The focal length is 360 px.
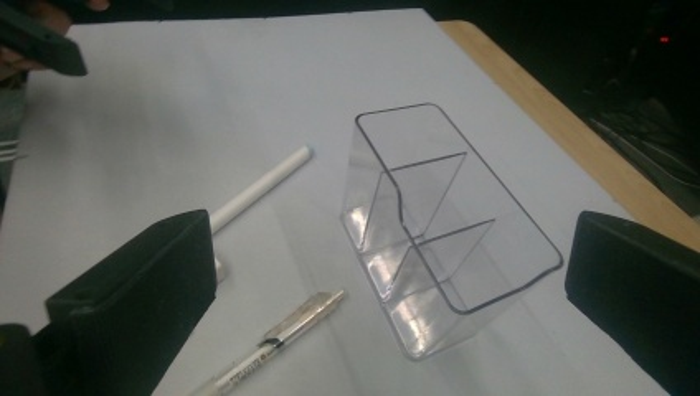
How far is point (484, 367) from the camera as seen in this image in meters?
0.236

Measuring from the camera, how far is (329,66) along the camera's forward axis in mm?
429

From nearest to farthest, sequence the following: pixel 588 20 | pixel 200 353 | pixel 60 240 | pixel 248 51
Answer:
pixel 200 353 < pixel 60 240 < pixel 248 51 < pixel 588 20

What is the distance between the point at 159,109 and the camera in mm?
343

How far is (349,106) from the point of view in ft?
1.273

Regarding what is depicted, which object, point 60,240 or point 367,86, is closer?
point 60,240

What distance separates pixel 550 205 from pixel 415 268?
21.6cm

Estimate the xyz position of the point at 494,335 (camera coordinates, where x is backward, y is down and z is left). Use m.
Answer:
(-0.251, 0.097, -0.101)

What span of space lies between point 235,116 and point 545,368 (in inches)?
13.14

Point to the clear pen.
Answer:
(273, 347)

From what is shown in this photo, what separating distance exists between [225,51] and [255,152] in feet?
0.550

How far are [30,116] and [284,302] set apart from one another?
0.286 meters

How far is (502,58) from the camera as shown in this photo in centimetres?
53.9

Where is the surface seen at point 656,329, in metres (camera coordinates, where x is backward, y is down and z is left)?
(-0.065, 0.024, -0.056)

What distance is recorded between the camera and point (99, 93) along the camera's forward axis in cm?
34.4

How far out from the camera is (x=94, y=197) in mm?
274

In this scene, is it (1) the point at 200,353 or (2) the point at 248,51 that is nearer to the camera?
(1) the point at 200,353

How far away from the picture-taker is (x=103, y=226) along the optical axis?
0.259 meters
